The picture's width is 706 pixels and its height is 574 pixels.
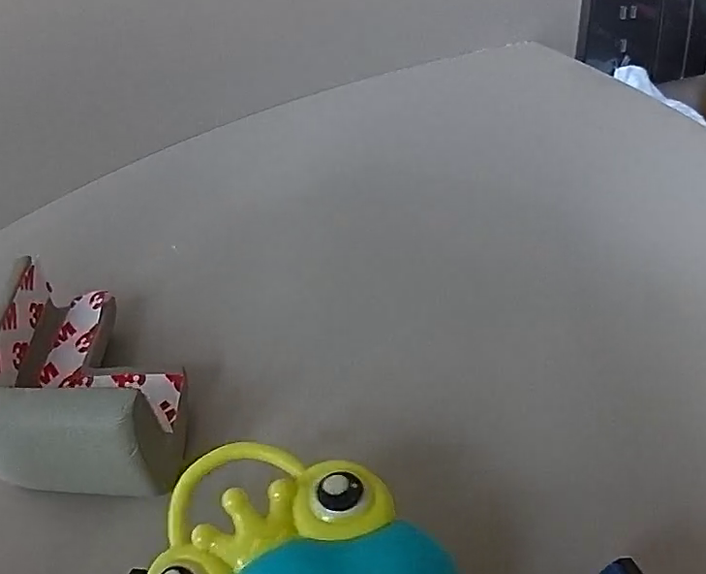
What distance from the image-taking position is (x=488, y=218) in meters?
0.200

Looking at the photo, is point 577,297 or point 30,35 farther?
point 30,35

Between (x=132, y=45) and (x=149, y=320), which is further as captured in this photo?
(x=132, y=45)

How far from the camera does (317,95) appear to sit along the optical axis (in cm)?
28.4

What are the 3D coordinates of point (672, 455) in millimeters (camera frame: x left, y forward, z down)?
(-79, 128, 39)

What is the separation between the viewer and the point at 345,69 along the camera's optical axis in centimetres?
28.6

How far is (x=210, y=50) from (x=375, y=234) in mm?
121

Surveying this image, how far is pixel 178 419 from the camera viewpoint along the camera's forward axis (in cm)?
13.6

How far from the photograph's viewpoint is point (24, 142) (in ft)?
0.711

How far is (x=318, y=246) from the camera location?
0.194 meters

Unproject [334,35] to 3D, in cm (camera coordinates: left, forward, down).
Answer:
(1.0, 27.2, -12.3)

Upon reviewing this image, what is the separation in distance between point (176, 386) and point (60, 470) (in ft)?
0.115

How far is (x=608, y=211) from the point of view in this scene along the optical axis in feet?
0.660

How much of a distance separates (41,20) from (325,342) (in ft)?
0.563

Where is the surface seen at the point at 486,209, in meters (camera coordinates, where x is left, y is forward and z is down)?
(-0.046, 0.204, -0.028)

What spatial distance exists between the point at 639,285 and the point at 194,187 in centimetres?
16.7

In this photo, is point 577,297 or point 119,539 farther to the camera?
point 577,297

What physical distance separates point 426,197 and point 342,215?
0.102ft

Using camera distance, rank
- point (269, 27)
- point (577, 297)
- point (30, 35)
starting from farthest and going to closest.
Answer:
point (269, 27) > point (30, 35) > point (577, 297)

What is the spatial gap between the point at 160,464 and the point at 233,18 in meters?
0.198

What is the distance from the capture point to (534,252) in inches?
7.30

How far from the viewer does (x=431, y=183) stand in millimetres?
217

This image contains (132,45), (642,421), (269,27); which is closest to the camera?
(642,421)
